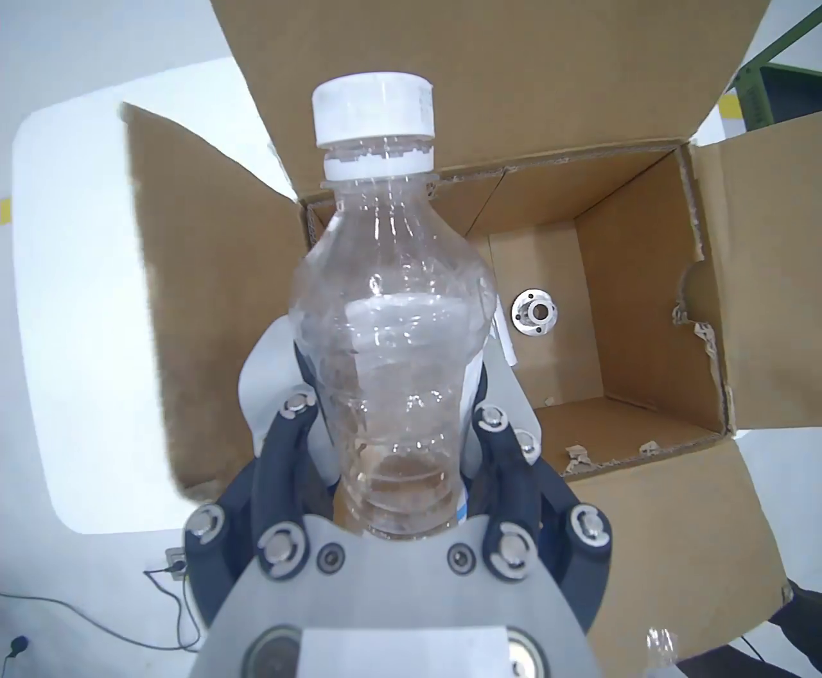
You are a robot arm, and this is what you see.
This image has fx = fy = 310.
<question>how wide the flange is?</question>
<answer>5.8 cm</answer>
<question>For this image, determine the depth of the open cardboard box.</question>
<answer>29.8 cm</answer>
<question>how far is the flange seen at (534, 312) from the open cardboard box seen at (643, 320) in real life</question>
<answer>11.0 cm</answer>
